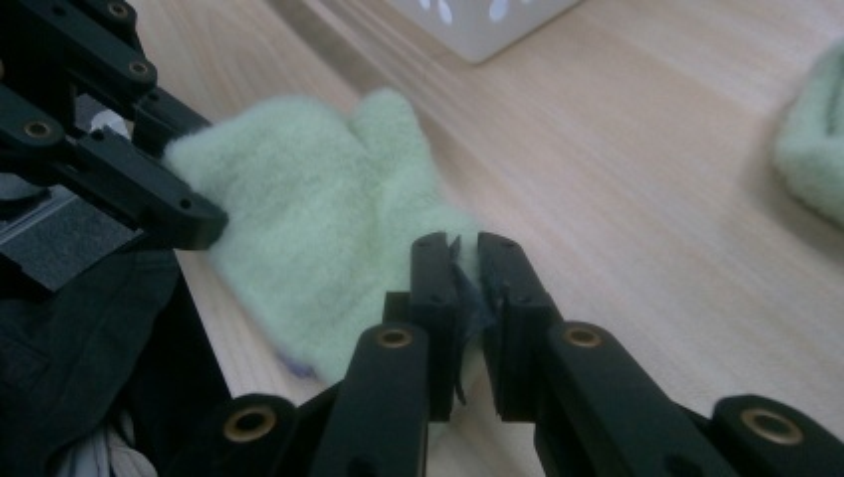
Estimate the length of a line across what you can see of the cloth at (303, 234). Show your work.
Physical size ≈ 6.6 cm
Endpoints: (223, 279), (432, 163)
Size in pixels = √((432 - 223)² + (279 - 163)²) = 239 px
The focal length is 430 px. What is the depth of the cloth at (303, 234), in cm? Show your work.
Distance = focal length × physical size / size in pixels = 430 × 6.6 / 239 = 11.9 cm
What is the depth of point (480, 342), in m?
0.091
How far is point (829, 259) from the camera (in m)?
0.116
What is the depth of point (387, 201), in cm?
11.0
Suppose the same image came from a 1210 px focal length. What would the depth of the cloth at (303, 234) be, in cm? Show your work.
Distance = focal length × physical size / size in pixels = 1210 × 6.6 / 239 = 33.4 cm
